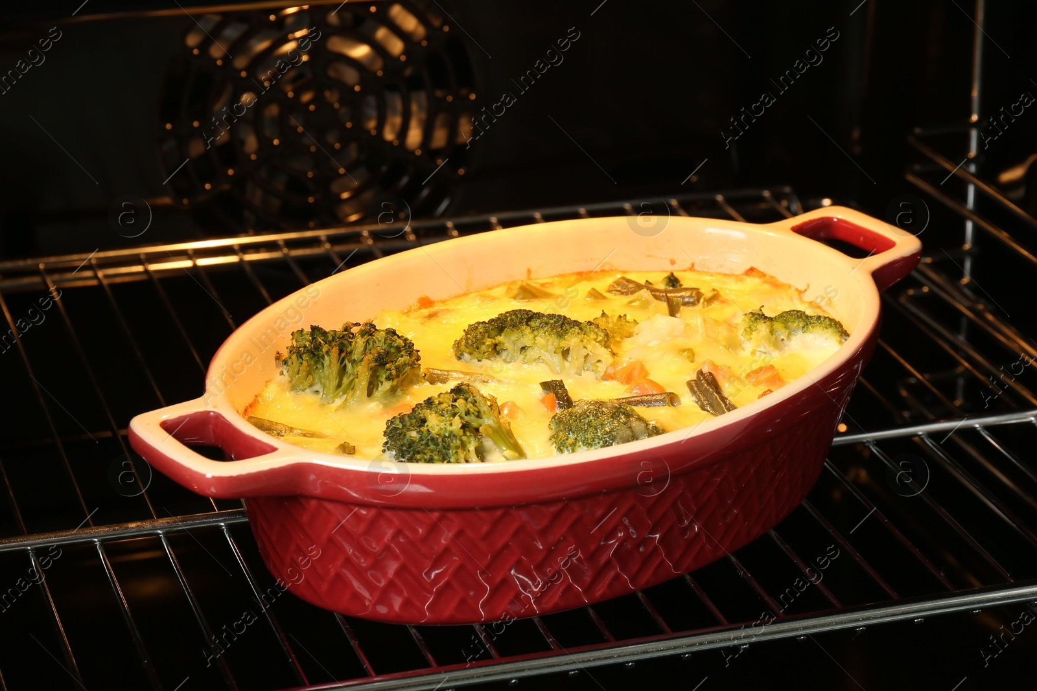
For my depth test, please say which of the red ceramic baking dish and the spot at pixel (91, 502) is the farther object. The spot at pixel (91, 502).
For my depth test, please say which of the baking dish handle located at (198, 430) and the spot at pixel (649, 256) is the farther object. The spot at pixel (649, 256).
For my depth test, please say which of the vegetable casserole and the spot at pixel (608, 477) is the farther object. The vegetable casserole.
